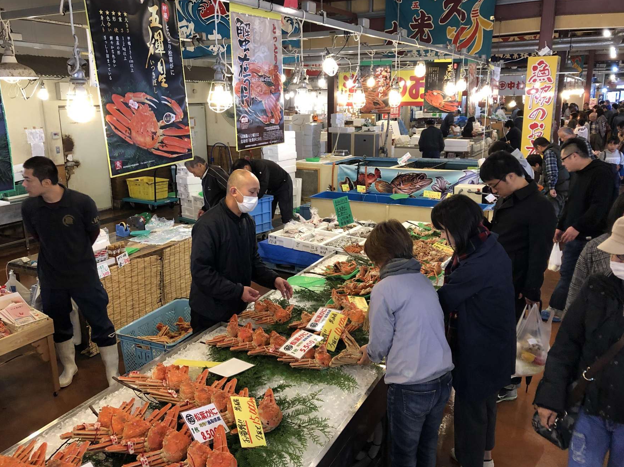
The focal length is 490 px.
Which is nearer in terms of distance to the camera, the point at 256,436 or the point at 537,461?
the point at 256,436

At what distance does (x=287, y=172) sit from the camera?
341 inches

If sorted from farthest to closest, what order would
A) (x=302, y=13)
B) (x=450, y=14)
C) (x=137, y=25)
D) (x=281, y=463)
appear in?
(x=450, y=14)
(x=302, y=13)
(x=137, y=25)
(x=281, y=463)

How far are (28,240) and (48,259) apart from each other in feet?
17.3

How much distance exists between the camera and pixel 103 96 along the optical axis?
294cm

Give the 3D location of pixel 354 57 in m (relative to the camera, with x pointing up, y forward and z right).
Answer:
(4.36, 12.27, 1.05)

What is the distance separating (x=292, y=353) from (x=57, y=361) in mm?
3123

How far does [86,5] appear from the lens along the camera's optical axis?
275 cm

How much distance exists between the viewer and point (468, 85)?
10.8 m

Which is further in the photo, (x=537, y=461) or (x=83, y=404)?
(x=537, y=461)

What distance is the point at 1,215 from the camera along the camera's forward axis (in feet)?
26.1

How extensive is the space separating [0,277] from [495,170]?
6842 mm

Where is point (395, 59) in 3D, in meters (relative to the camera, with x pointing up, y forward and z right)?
(3.62, 10.28, 1.73)

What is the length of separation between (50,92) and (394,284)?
9.83 metres

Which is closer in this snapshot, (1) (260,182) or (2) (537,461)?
(2) (537,461)

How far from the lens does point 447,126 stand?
1347 cm

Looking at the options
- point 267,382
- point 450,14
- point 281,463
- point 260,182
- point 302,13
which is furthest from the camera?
point 450,14

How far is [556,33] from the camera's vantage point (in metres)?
15.0

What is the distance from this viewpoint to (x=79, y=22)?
7.97 meters

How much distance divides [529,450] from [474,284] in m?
1.83

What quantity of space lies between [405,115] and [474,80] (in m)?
8.17

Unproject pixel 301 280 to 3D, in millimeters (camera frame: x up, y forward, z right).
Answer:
(-401, 4170, -87)

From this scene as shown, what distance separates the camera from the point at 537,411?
233 centimetres
